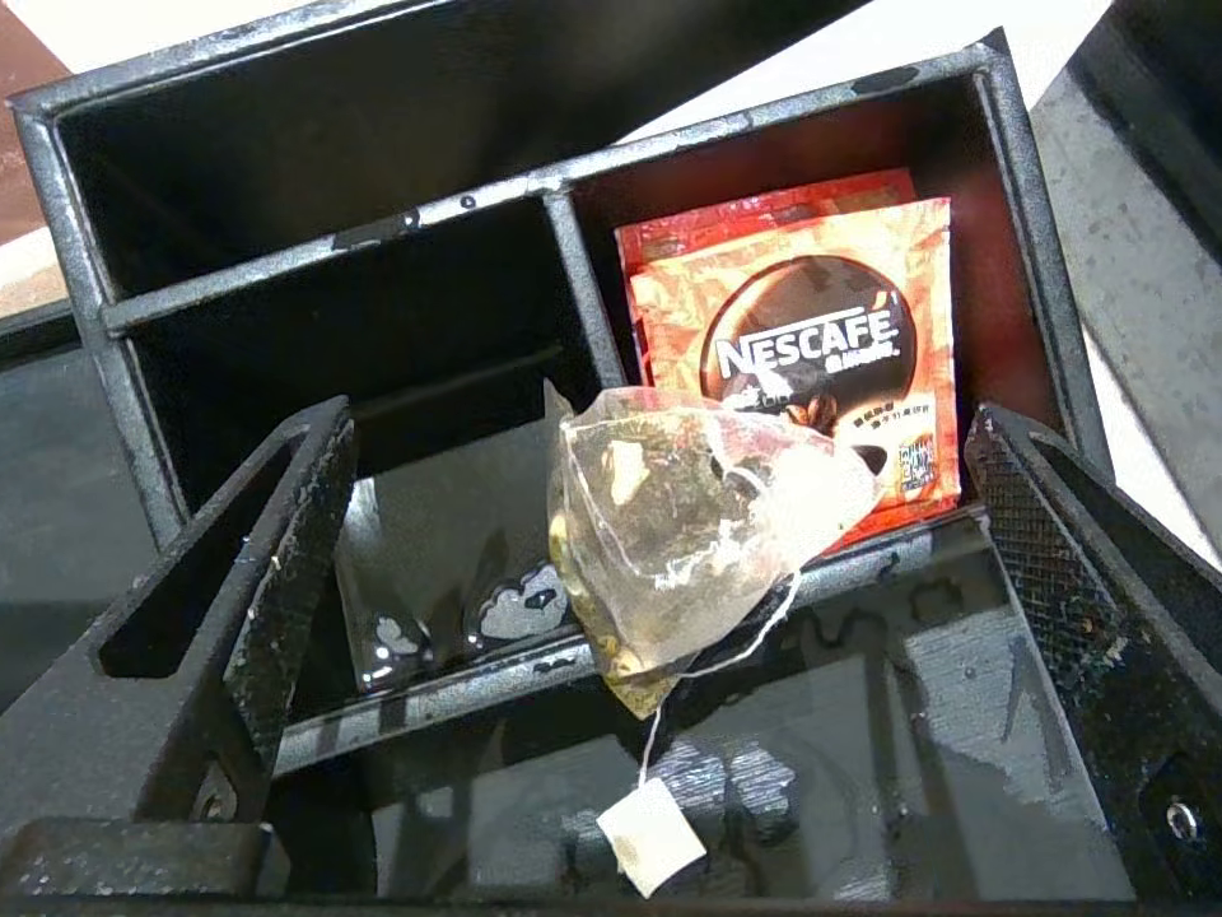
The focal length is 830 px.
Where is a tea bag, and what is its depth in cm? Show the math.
Position in the image: (685, 522)
Edge pixels: (587, 410), (761, 600)
Apparent size = sqrt((761 - 587)^2 + (600 - 410)^2) = 258 px
Physical size ≈ 4.1 cm
Distance = focal length * physical size / apparent size = 830 * 4.1 / 258 = 13.2 cm
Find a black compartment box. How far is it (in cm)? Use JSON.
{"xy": [88, 241], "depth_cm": 13.6}
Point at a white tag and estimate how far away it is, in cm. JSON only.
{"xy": [654, 834], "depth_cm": 19.3}
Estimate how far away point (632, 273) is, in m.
0.164
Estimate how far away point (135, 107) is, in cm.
13.5
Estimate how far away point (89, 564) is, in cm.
21.0
